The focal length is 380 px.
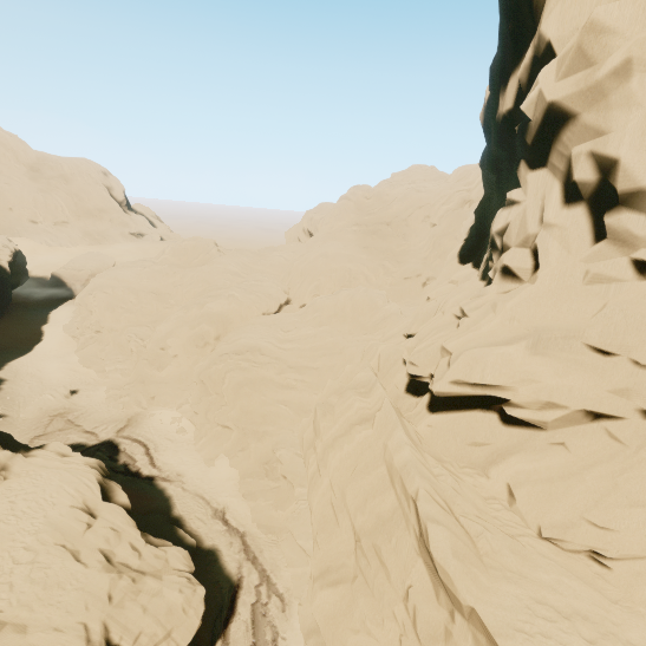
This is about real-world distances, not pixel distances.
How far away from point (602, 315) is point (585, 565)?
5.76m

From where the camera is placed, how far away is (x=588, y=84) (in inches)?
289

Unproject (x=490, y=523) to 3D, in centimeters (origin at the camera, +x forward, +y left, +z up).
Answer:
(916, -407, -483)

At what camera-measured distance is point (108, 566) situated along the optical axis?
18593 mm

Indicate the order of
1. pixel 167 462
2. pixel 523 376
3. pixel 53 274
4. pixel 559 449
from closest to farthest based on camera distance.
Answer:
1. pixel 523 376
2. pixel 559 449
3. pixel 167 462
4. pixel 53 274

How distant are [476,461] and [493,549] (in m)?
2.73

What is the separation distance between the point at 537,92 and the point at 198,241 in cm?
4853

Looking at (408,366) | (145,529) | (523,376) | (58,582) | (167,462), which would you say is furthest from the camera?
(167,462)

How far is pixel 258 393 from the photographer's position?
3162 centimetres

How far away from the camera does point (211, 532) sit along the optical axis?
2717cm

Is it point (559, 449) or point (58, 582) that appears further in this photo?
point (58, 582)

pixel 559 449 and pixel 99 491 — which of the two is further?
pixel 99 491

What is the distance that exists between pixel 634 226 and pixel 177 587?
23.5m

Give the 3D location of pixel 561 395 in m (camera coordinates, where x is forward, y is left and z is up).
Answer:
(8.79, -5.64, -1.69)

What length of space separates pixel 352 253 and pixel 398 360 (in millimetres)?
29943

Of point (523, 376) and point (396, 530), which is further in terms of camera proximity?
point (396, 530)

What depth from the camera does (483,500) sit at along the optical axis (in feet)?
32.5

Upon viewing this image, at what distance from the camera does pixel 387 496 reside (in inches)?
413

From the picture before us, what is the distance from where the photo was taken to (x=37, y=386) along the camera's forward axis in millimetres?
44453

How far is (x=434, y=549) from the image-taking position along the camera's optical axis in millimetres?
7279

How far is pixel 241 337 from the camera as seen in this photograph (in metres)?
34.8

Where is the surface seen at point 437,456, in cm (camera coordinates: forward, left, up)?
(1072, -326, -376)

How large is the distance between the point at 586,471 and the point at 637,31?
934cm
